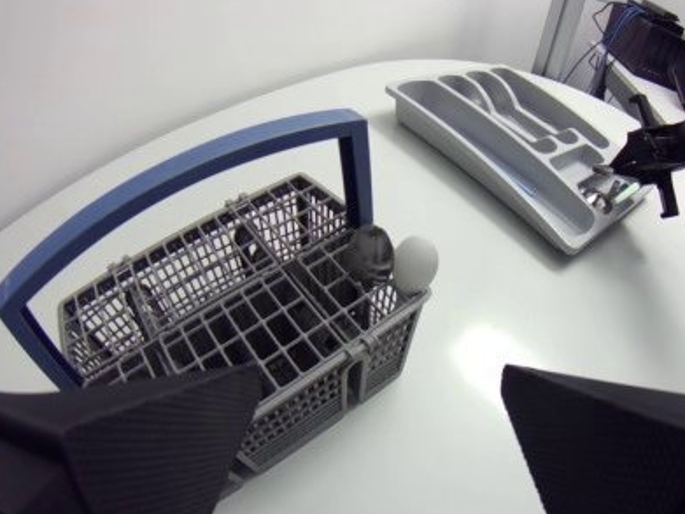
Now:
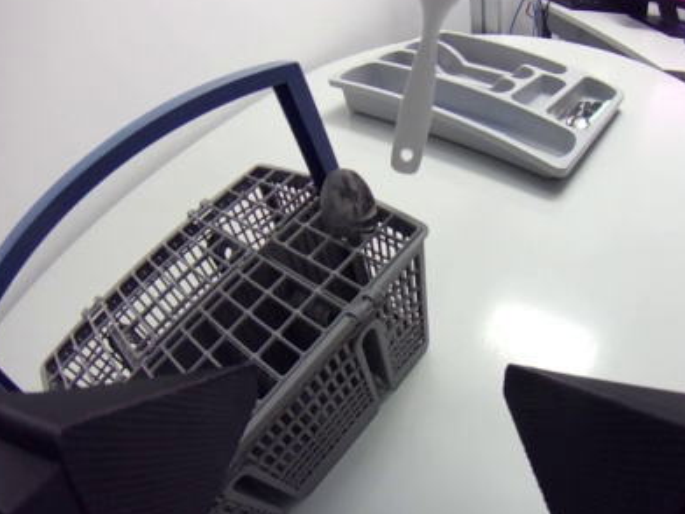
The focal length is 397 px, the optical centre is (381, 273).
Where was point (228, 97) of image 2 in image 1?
[297, 141]
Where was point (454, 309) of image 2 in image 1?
[433, 348]
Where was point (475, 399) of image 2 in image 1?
[427, 432]
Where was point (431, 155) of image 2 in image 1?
[459, 194]
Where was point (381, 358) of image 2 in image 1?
[359, 381]
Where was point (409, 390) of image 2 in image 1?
[374, 407]
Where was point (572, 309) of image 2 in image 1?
hidden
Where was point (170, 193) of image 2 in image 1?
hidden
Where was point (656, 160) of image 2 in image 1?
[661, 259]
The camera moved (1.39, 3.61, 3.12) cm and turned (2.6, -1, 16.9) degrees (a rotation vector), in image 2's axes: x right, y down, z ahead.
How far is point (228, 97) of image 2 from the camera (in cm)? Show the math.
In image 1: (297, 141)
Lens distortion: too large to triangulate
Depth ~ 15.2 cm
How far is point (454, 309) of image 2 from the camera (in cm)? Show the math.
In image 1: (433, 348)
Lens distortion: small
Corrected for the turn = (433, 348) rotated by (-2.6, 1, -16.9) degrees = (463, 347)
Disparity in y = 347 - 309 = 38 px
Pixels from centre = 347 - 273 = 74 px
Depth = (focal length * move down - pixels from centre * move ahead) / disparity = (397 * 3.61 - 74 * 3.12) / 38 = (1433.17 - 230.88) / 38 = 1202.29 / 38 = 31.6 cm
